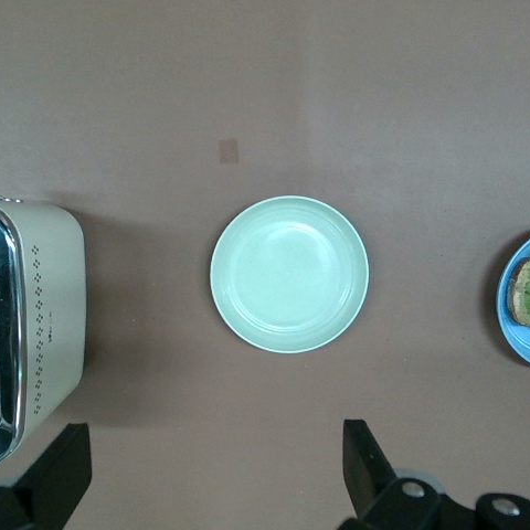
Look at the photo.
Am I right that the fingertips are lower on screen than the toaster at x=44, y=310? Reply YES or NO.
YES.
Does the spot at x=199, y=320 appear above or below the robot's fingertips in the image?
The spot at x=199, y=320 appears above the robot's fingertips in the image.
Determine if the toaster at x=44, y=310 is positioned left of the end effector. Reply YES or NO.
YES
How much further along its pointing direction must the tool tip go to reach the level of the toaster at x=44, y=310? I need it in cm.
25.5 cm in the pointing direction.
